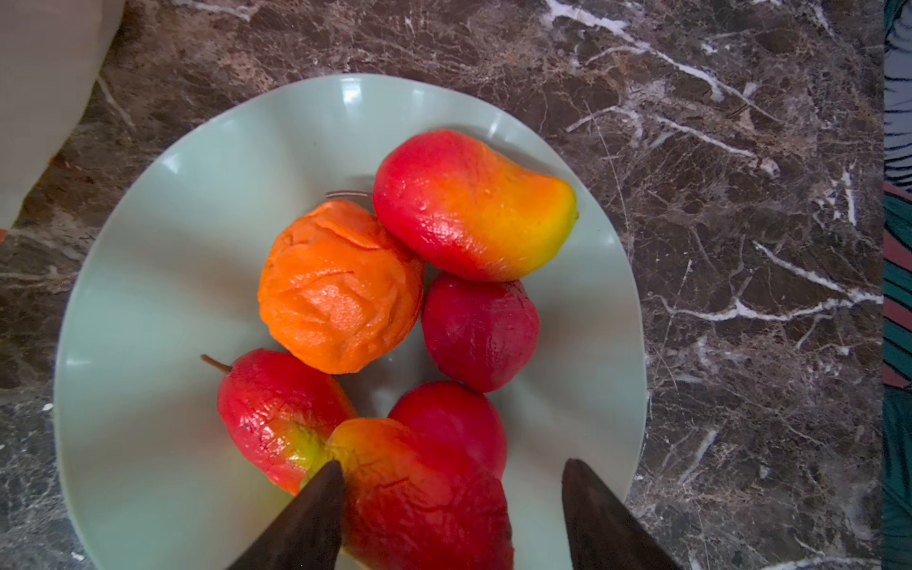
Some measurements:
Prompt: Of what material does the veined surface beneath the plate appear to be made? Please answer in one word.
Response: Marble

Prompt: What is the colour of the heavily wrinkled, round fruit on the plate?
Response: Bright orange

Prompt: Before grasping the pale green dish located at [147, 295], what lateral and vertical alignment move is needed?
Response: 4.8 in left, then 1.2 in up.

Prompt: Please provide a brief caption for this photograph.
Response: Assorted wrinkled fruit on a plate

